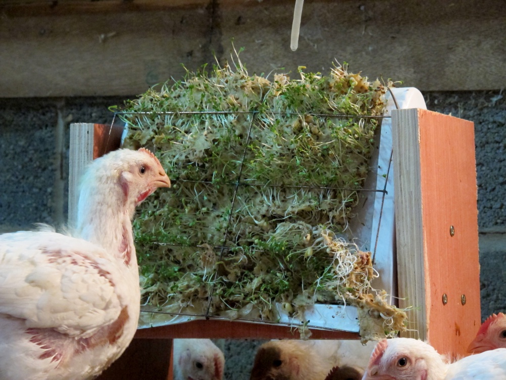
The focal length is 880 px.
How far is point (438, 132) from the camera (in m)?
1.147
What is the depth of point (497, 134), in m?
1.587
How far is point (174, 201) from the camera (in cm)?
123.1
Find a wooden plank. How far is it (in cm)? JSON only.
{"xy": [431, 222], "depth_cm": 110.6}
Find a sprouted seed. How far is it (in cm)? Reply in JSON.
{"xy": [257, 195], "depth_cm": 119.3}
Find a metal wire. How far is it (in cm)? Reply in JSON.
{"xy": [246, 112], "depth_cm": 120.7}
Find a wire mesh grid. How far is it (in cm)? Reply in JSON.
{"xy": [239, 194], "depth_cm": 120.2}
